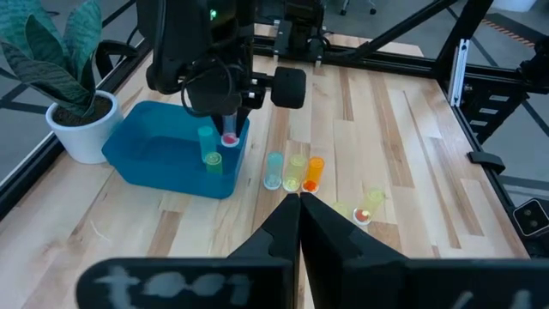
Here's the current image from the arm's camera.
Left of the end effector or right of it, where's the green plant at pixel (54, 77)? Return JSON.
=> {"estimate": "left"}
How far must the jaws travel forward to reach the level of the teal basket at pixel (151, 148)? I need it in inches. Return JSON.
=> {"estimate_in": 13.4}
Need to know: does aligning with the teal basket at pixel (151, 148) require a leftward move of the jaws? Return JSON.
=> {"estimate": true}
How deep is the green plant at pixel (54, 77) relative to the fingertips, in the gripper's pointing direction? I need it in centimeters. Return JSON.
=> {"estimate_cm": 23.1}
